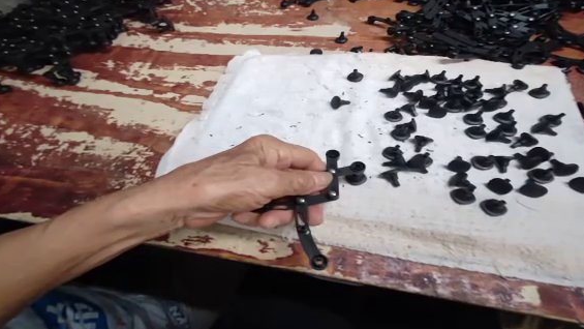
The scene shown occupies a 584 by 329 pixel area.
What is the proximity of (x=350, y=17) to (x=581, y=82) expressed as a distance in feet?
0.935

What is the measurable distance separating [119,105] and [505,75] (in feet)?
1.335

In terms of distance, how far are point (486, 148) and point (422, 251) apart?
0.405 feet

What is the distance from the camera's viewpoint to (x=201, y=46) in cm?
39.6

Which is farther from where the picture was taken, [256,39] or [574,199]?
[256,39]

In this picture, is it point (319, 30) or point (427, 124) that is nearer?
point (427, 124)

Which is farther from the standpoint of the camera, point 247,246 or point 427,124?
point 427,124

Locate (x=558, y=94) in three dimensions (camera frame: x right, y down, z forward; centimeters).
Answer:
(25.1, -8.8, 29.6)

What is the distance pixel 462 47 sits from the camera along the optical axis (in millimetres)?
331

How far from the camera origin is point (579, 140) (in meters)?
0.269

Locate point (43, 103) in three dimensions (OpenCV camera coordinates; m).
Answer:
(-0.285, -0.093, 0.354)

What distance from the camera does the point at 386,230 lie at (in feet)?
0.810

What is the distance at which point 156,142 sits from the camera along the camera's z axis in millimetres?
316

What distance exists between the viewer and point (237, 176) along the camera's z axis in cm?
18.5

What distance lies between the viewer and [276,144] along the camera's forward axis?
0.703 feet

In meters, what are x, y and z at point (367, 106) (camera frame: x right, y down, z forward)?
(0.072, -0.074, 0.302)

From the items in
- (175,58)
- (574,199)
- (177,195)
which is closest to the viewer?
(177,195)

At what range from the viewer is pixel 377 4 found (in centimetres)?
42.7

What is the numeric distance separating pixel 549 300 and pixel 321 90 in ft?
0.872

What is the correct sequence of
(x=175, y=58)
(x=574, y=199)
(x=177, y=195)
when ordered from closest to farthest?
(x=177, y=195) → (x=574, y=199) → (x=175, y=58)

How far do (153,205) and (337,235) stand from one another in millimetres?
135

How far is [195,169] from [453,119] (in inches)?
9.24

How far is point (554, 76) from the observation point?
305 millimetres
